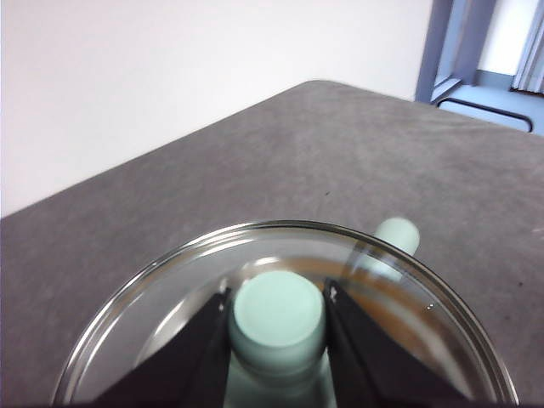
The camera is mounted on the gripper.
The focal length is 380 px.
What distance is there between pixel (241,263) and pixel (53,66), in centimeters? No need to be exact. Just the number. 43
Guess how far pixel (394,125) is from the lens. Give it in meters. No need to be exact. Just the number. 0.69
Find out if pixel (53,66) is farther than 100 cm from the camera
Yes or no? no
